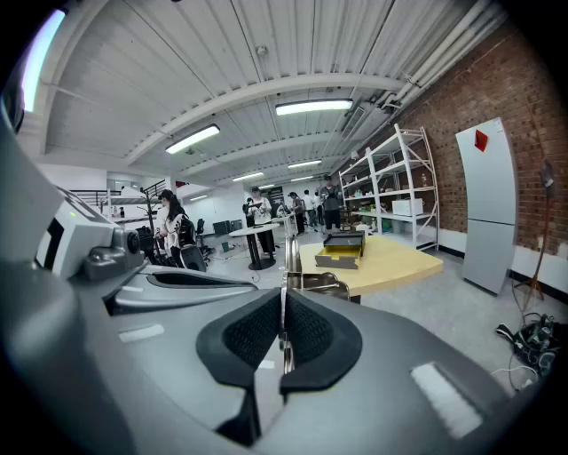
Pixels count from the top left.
What's the front-to-back distance from point (396, 156) to point (164, 170), relative to the camera?
(A) 1.5 metres
(B) 3.1 metres
(C) 0.4 metres
(D) 0.8 metres
A
What's the distance between point (396, 156) and point (238, 139)?
(A) 6.2 metres
(B) 2.9 metres
A
Estimate the camera's range to point (304, 148).
(A) 3.4 metres
(B) 7.0 metres
B
depth of point (318, 167)
(A) 15.1 metres
(B) 9.2 metres
(C) 24.8 metres
B
Quick one: point (183, 131) nearer the lens than point (238, 139)?
(A) No
(B) Yes
B
Between point (164, 170) and point (304, 148), how far is it?
(A) 7.6 metres
(B) 15.2 metres
(C) 30.3 metres
(D) 3.8 metres
A
quick q: point (303, 237) under 10 metres from the cam?
(A) No
(B) Yes
B
